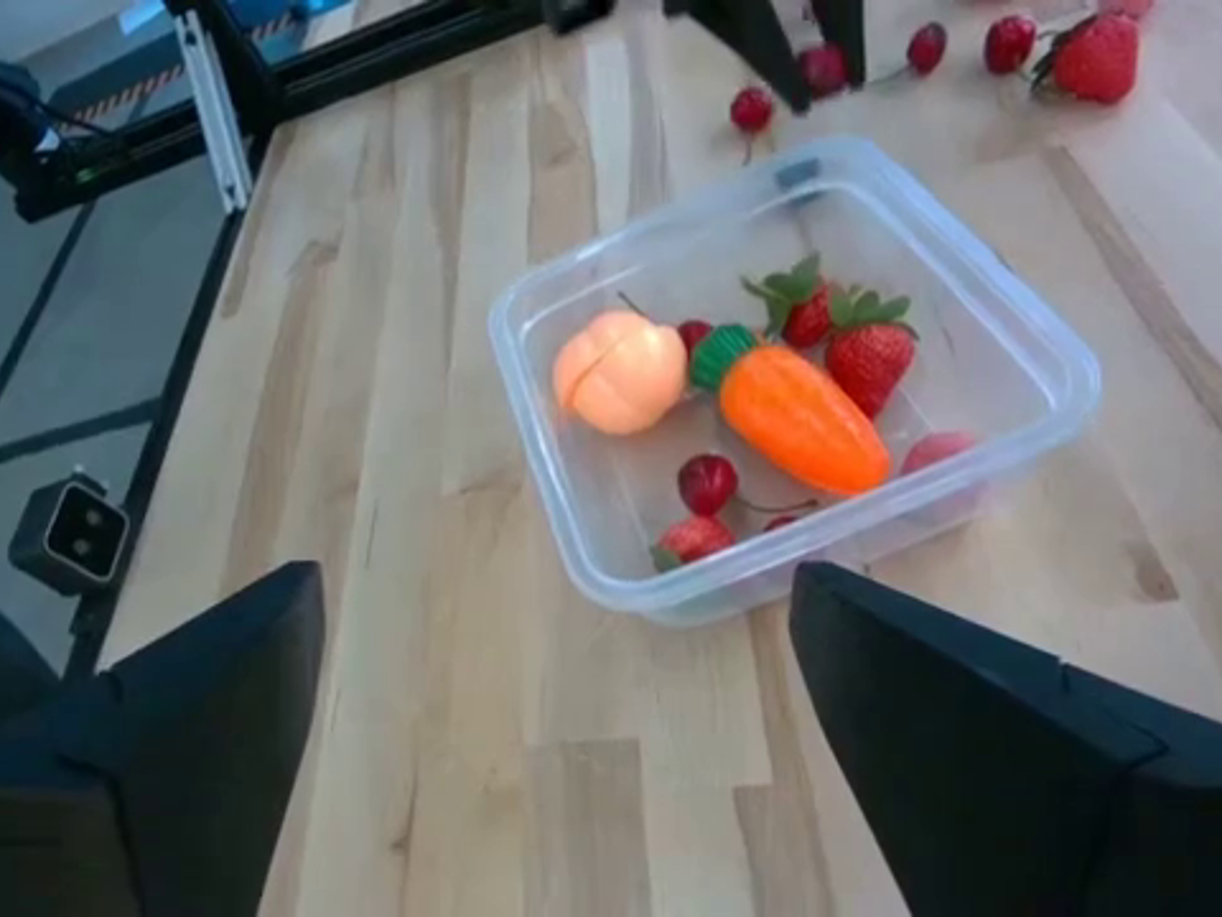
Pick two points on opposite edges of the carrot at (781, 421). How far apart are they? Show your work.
Actual span ≈ 3.6 cm
Edge pixels: (756, 447), (826, 377)
Span in pixels = √((826 − 756)² + (447 − 377)²) = 99 px
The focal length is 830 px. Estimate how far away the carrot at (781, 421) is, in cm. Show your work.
Depth = focal length × actual span ÷ span in pixels = 830 × 3.6 ÷ 99 = 30.2 cm
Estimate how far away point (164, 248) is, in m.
2.616
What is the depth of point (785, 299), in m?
0.343
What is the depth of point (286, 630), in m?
0.088
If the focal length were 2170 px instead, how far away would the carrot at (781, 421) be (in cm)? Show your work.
Depth = focal length × actual span ÷ span in pixels = 2170 × 3.6 ÷ 99 = 78.9 cm
